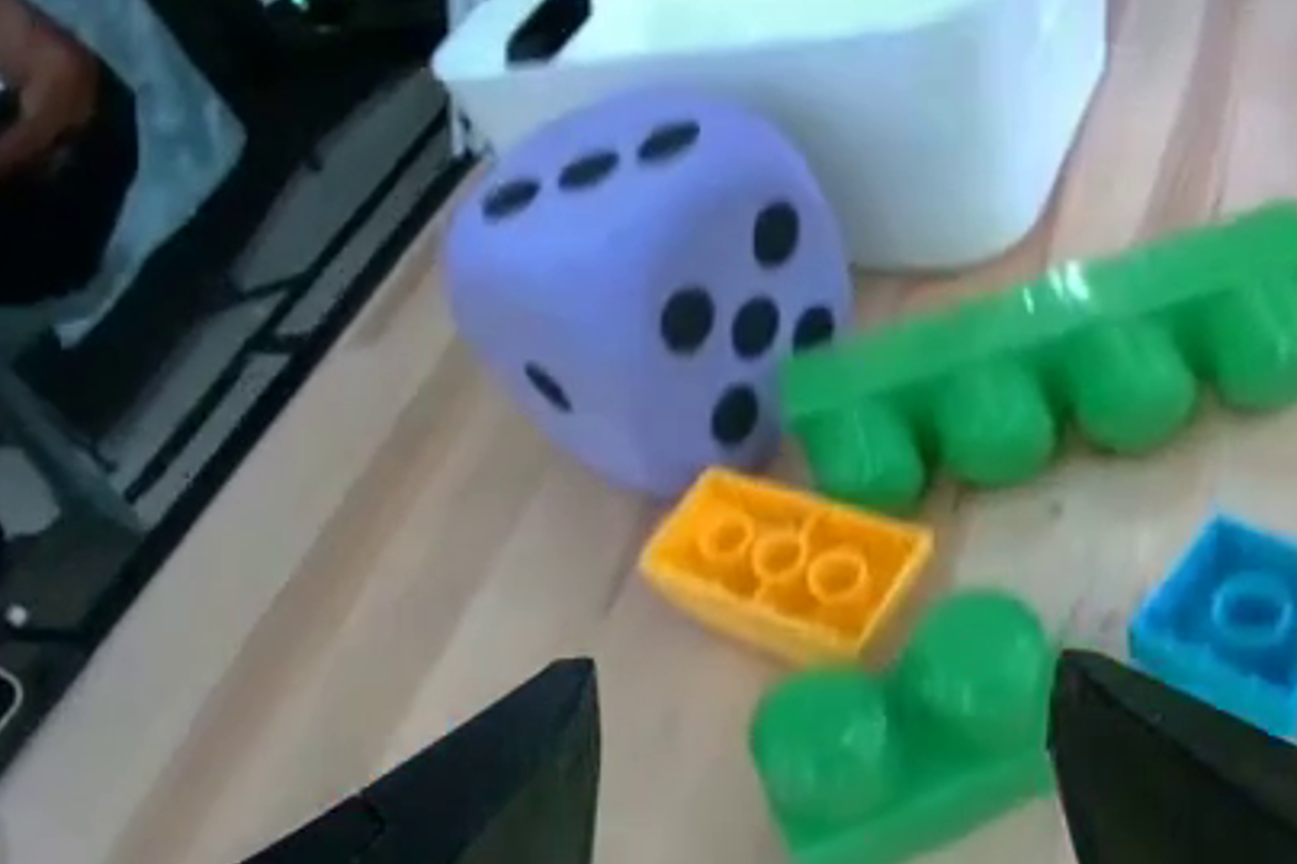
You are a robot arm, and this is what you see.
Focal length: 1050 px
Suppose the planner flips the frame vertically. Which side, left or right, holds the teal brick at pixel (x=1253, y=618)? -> right
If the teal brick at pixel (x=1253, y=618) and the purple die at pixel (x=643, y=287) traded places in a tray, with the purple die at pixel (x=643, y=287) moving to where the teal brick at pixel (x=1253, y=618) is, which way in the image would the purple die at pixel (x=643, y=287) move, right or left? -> right
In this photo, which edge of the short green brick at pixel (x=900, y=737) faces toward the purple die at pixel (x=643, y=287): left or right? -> left
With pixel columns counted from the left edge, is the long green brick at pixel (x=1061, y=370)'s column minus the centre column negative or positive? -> positive
